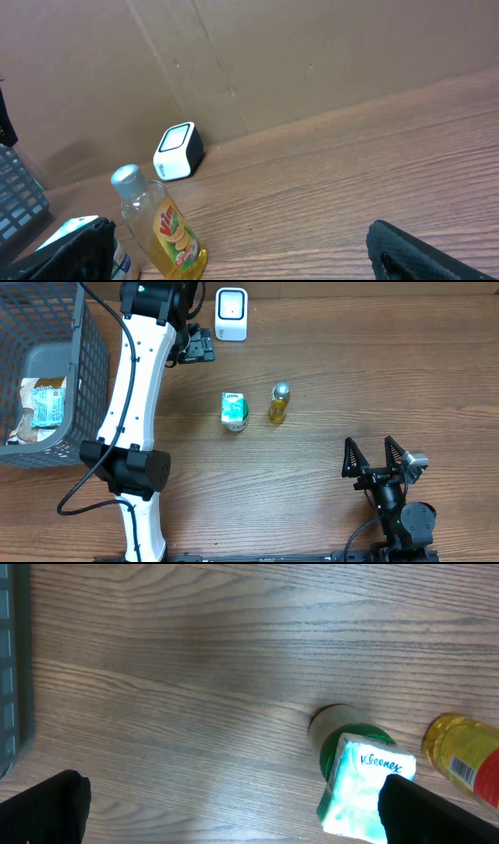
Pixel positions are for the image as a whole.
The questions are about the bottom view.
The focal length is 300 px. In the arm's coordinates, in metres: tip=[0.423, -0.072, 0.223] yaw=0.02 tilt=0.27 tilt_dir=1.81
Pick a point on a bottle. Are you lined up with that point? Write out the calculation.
Bottle: pixel (477, 760)
Spot straight below the gripper: (242, 674)
Gap right in the image ≈ 0.199 m
Gap up in the image ≈ -0.057 m
Image right, in the arm's axes = (cos(yaw), sin(yaw)) = (cos(0.02), sin(0.02)) = (1.000, 0.020)
Image up, in the arm's axes = (-sin(yaw), cos(yaw)) = (-0.020, 1.000)
Move = gap right · image right + gap up · image up = 0.199 · (1.000, 0.020) + (-0.057) · (-0.020, 1.000) = (0.200, -0.053) m
New position = tip + move = (0.423, -0.072) + (0.200, -0.053) = (0.623, -0.125) m
Length of the move = √(0.200² + (-0.053)²) = 0.207 m
Lined up (within 0.02 m)? 0.207 ≥ 0.02, so no
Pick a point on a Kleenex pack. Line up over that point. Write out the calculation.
Kleenex pack: pixel (362, 787)
Spot straight below the gripper: (242, 674)
Gap right in the image ≈ 0.091 m
Gap up in the image ≈ -0.064 m
Image right, in the arm's axes = (cos(yaw), sin(yaw)) = (cos(0.02), sin(0.02)) = (1.000, 0.020)
Image up, in the arm's axes = (-sin(yaw), cos(yaw)) = (-0.020, 1.000)
Move = gap right · image right + gap up · image up = 0.091 · (1.000, 0.020) + (-0.064) · (-0.020, 1.000) = (0.092, -0.062) m
New position = tip + move = (0.423, -0.072) + (0.092, -0.062) = (0.515, -0.134) m
Length of the move = √(0.092² + (-0.062)²) = 0.111 m
Lined up already (within 0.02 m)? 0.111 ≥ 0.02, so no
